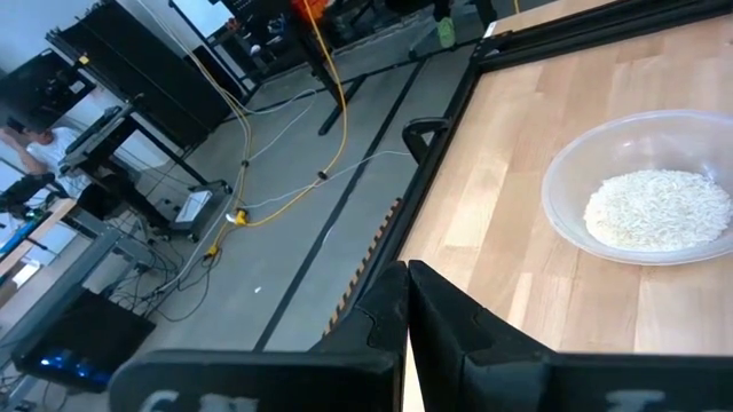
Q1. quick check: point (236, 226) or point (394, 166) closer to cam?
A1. point (394, 166)

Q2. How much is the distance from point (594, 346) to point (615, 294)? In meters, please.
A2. about 0.05 m

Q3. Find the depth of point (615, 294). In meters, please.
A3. about 0.30 m

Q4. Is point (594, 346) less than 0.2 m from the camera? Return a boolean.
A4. false

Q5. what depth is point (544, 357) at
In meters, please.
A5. about 0.04 m

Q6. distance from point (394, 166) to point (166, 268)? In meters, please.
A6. about 2.05 m

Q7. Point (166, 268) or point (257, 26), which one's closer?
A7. point (257, 26)

